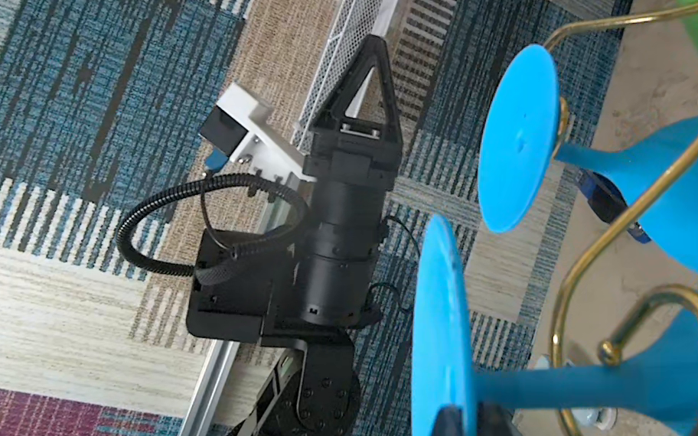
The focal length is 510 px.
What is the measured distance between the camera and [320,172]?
376 mm

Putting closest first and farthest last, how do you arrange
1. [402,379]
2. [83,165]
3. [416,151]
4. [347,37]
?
[347,37], [83,165], [416,151], [402,379]

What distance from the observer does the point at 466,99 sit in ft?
2.424

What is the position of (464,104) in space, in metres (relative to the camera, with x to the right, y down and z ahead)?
(0.173, -0.158, 0.739)

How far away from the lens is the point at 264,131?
0.411 meters

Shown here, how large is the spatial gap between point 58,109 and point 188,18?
6.68 inches

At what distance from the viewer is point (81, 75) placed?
2.184ft

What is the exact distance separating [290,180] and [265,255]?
6.1 cm

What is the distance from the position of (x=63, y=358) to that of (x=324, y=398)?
1.418 ft

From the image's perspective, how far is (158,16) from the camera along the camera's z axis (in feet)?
2.186

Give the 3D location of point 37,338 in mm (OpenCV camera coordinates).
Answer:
(-337, 119, 705)

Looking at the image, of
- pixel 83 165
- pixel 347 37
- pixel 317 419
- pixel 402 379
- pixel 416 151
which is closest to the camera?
pixel 317 419

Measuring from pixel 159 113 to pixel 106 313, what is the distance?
0.229 m

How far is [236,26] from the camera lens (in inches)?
26.82

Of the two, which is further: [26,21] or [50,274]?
[50,274]

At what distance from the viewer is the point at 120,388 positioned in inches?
28.68

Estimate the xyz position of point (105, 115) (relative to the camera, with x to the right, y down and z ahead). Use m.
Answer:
(-0.273, -0.118, 0.676)

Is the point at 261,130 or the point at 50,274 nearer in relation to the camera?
the point at 261,130

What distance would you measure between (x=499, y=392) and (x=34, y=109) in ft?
2.252

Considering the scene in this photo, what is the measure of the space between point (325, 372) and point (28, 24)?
0.517 m

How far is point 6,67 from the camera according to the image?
65.5cm

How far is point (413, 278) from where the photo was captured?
0.765 m

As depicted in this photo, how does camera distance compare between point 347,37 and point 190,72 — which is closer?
point 347,37
